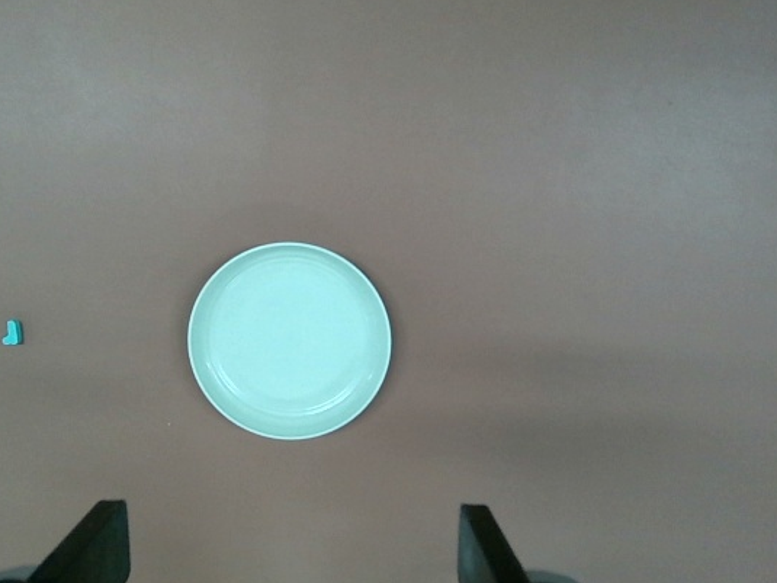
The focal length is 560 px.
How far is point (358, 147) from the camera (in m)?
0.538
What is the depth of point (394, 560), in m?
0.620
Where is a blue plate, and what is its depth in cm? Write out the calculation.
Location: (289, 332)
Endpoints: (188, 340), (389, 340)
Apparent span = 389 − 188 = 201 px
True span ≈ 19.8 cm
Distance from the camera = focal length × true span ÷ apparent span = 560 × 19.8 ÷ 201 = 55.2 cm
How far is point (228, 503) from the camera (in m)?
0.611
